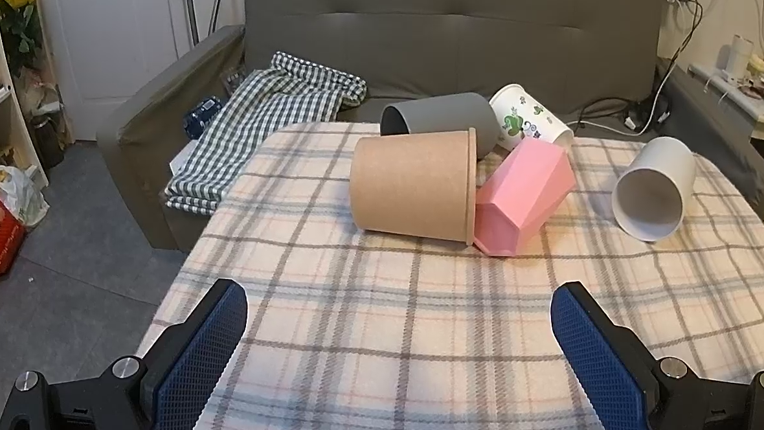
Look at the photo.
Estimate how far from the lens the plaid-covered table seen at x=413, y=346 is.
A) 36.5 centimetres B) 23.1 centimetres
B)
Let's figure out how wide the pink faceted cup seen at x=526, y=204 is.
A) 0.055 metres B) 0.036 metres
A)
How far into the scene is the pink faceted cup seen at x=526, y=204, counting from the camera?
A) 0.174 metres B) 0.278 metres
B)
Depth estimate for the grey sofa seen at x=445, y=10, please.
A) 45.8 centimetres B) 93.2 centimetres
B)
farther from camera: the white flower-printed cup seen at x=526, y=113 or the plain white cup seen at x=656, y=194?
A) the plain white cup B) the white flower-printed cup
B)
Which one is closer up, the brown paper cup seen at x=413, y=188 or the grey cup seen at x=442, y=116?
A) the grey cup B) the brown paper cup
B)
